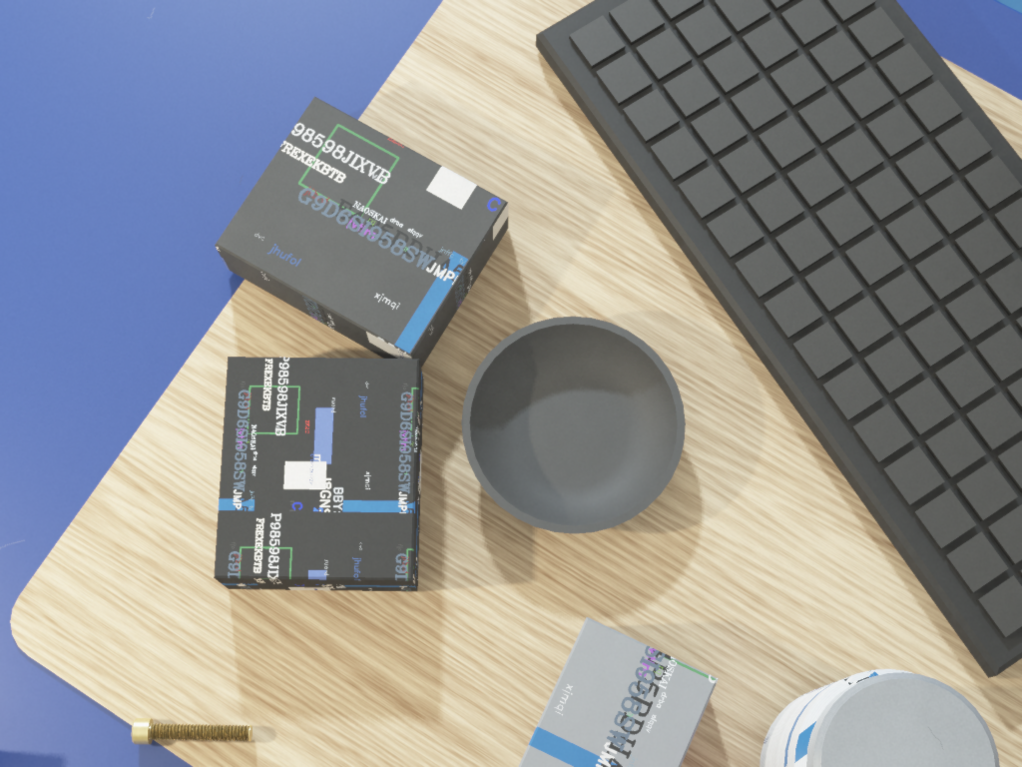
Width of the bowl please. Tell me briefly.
The width across the bowl works out to 8.2 cm.
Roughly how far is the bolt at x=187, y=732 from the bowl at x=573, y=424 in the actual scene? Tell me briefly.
The bowl at x=573, y=424 lies at a distance from the bolt at x=187, y=732 of about 18.0 cm.
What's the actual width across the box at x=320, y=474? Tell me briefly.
The real width of the box at x=320, y=474 is roughly 7.1 cm.
